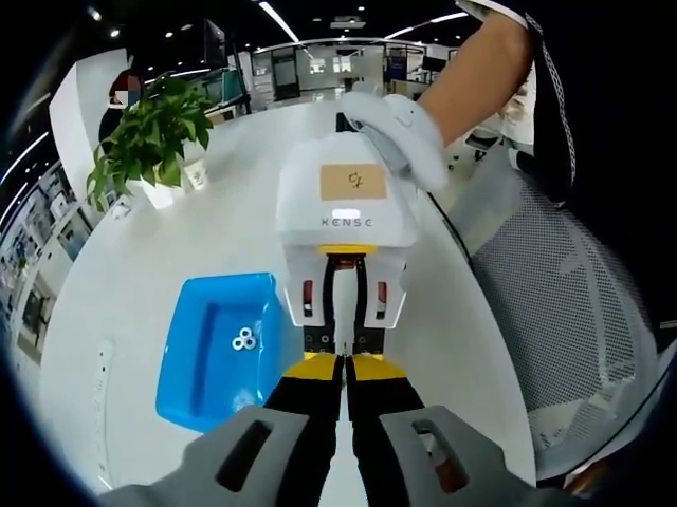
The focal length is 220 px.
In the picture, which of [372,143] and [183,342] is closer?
[372,143]

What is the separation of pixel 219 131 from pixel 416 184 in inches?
54.95

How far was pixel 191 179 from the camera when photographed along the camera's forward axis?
0.462 metres

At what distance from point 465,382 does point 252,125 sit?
1.300m

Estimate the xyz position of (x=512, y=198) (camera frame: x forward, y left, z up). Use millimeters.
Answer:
(250, -249, 84)

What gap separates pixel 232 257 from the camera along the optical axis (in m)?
0.317

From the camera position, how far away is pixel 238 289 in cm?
23.3

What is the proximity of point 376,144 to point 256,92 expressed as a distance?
231.27 inches

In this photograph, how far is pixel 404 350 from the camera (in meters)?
0.212

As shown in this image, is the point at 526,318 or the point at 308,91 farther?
the point at 308,91

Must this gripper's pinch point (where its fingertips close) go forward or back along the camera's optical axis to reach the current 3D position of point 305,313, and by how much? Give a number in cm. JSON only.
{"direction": "forward", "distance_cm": 4.0}

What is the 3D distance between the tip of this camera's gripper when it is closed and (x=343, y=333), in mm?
118

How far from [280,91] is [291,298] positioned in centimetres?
578.2

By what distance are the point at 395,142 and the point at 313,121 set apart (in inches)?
37.77

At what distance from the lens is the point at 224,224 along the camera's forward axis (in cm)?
37.7

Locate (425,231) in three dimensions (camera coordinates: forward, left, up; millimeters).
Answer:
(330, -130, 36)

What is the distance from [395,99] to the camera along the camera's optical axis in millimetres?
80

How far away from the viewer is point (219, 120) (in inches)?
85.83

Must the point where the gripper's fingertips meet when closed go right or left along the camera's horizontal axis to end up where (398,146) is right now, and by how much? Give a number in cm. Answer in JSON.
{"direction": "right", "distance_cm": 2.0}

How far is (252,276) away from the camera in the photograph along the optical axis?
0.223m

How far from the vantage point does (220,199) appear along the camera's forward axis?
0.444m

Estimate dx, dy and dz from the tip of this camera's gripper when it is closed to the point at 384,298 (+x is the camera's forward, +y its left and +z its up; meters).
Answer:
(0.037, -0.026, 0.028)

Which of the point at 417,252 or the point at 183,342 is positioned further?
the point at 417,252

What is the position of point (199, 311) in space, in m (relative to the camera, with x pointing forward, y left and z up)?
(0.232, 0.179, -0.070)

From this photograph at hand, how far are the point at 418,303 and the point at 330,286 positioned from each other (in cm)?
13.6

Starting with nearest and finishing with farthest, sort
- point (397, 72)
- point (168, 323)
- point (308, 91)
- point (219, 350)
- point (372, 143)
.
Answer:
point (372, 143), point (219, 350), point (168, 323), point (397, 72), point (308, 91)

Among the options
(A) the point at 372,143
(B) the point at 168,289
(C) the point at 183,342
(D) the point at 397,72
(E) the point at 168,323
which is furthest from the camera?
(D) the point at 397,72
